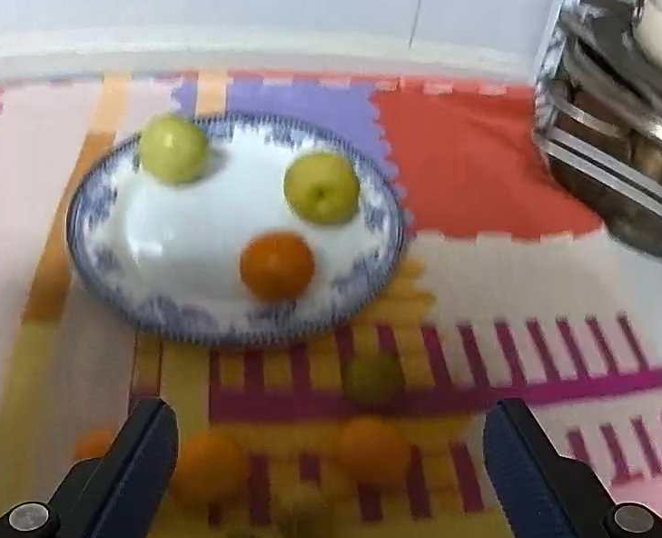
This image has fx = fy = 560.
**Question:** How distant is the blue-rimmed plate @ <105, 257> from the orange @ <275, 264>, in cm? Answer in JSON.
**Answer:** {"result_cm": 10.7}

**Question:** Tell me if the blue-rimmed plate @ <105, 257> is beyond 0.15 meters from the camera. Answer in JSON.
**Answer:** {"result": true}

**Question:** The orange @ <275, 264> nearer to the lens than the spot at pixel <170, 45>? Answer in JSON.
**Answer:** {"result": true}

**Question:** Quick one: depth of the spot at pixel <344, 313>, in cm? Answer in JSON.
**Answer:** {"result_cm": 30.9}

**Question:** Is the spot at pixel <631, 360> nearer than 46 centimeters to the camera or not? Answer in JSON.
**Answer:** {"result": true}

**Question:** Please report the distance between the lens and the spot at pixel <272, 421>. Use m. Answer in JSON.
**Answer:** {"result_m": 0.270}

